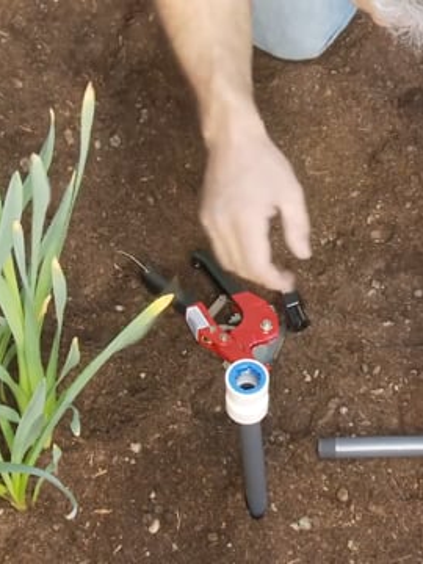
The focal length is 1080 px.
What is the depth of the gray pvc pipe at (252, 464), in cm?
131.2
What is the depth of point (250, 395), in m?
1.101
